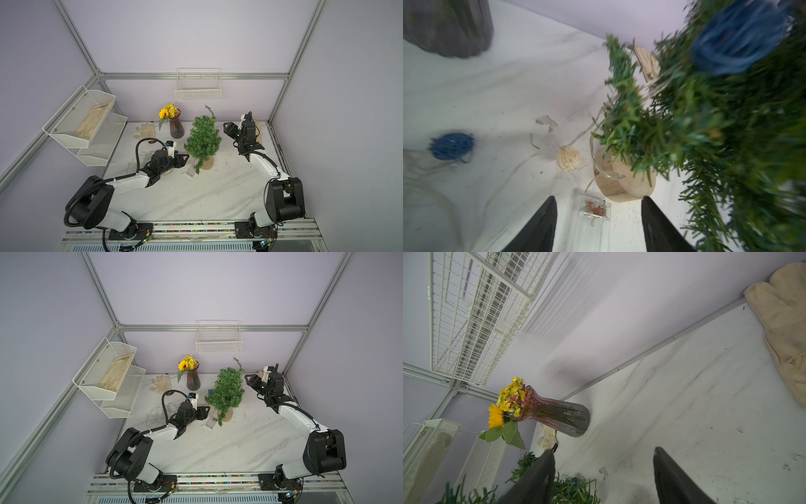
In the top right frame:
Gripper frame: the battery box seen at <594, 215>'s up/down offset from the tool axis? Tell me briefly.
Estimate: 10.4 cm down.

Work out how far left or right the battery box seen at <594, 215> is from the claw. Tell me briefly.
Something like 0.9 cm left.

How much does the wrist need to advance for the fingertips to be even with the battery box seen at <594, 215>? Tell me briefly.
5.8 cm more.

